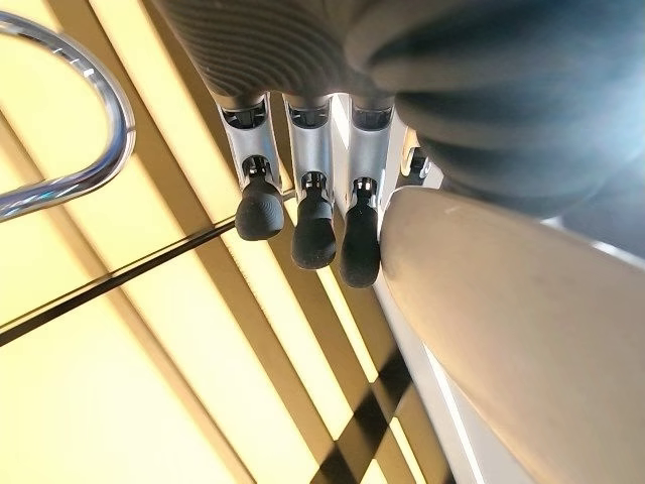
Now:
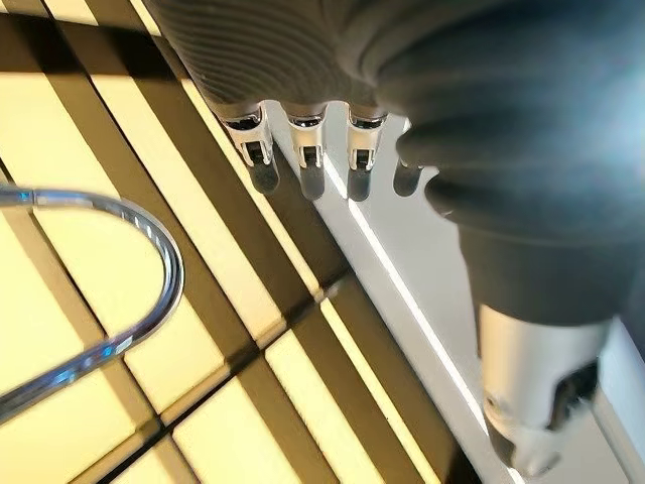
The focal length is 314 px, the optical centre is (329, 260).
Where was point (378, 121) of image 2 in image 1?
on the gripper
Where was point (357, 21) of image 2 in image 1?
on the gripper
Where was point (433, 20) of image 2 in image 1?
on the gripper
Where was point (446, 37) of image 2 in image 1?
on the gripper
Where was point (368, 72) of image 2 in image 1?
on the gripper
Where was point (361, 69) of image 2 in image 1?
on the gripper
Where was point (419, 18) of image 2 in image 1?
on the gripper
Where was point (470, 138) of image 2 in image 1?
on the gripper
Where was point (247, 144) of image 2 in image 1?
on the gripper
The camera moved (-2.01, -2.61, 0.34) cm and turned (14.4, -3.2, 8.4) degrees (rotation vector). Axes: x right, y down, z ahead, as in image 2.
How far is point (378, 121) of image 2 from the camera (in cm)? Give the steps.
Same point in image 1: it moves with the camera, so can't triangulate
Depth by eye ≈ 13.7 cm
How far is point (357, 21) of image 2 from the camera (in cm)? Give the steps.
Same point in image 1: it moves with the camera, so can't triangulate
Depth by eye ≈ 6.0 cm
